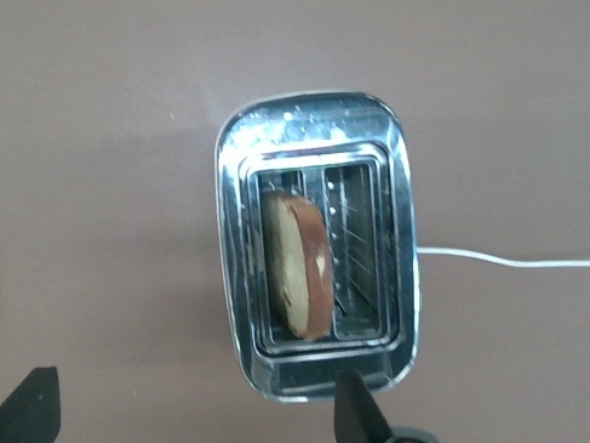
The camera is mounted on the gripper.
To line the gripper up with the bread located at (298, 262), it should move 5.9 cm to the right and 0.3 cm up.
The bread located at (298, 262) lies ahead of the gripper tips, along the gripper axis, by 17.2 cm.
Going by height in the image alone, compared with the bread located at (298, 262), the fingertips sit lower.
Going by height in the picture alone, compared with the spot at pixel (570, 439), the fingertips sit higher.
